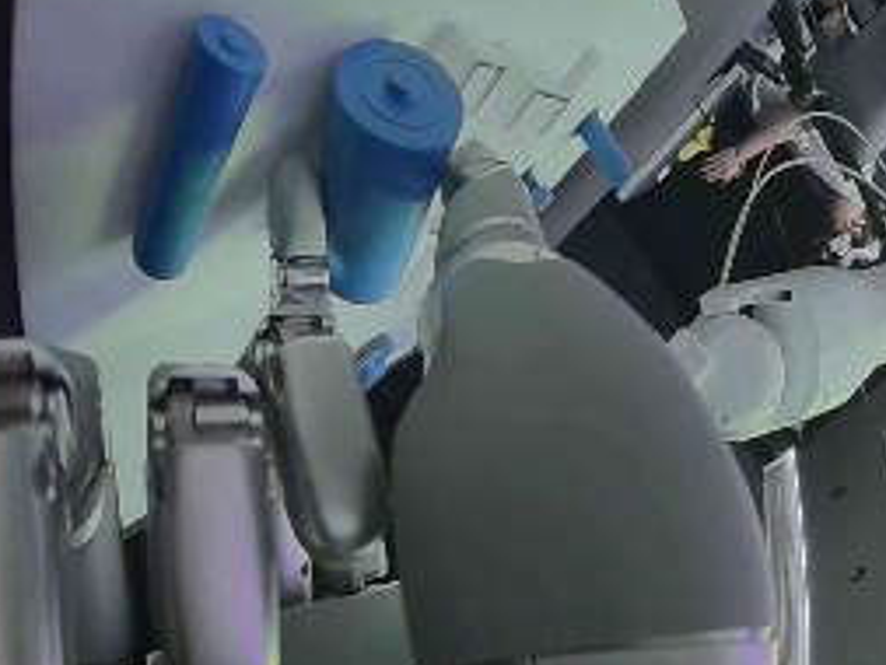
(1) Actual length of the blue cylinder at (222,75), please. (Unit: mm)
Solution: It's 48 mm long.
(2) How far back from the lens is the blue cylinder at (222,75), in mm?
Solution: The depth is 72 mm.
